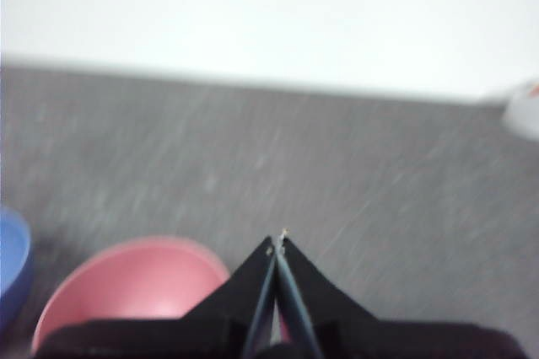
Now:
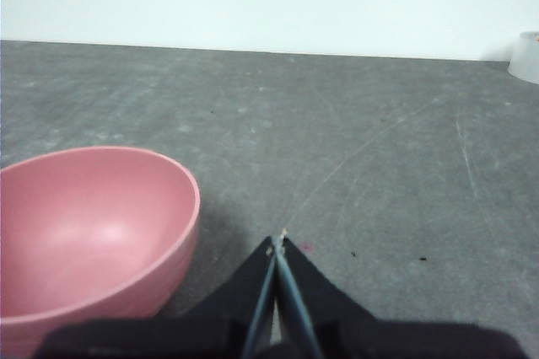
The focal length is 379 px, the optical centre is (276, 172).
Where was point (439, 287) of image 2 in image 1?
hidden
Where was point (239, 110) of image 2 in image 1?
[259, 162]
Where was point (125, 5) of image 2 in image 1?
[153, 42]
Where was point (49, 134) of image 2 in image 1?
[98, 187]
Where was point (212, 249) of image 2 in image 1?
hidden
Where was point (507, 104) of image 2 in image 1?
[498, 158]
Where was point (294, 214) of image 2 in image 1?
hidden
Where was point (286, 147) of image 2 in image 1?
[300, 206]
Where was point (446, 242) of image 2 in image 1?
[429, 311]
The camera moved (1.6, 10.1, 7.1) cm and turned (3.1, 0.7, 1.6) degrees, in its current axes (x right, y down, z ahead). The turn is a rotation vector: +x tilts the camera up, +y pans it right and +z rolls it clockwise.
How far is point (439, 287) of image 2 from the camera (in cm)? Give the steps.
Match in image 1: hidden, so can't triangulate
Depth ≈ 27.1 cm
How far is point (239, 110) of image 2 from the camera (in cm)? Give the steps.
Match in image 1: (259, 162)
Lens distortion: small
Without the rotation = (259, 162) rotated by (-3.1, -0.7, -1.6) degrees = (254, 183)
Shift in y = 183 − 110 = 73 px
Pixels from centre = 183 − 172 = 11 px
Depth = (focal length × move down − pixels from centre × move ahead) / shift = (379 × 10.1 − 11 × 7.1) / 73 = (3827.9 − 78.1) / 73 = 3749.8 / 73 = 51.4 cm
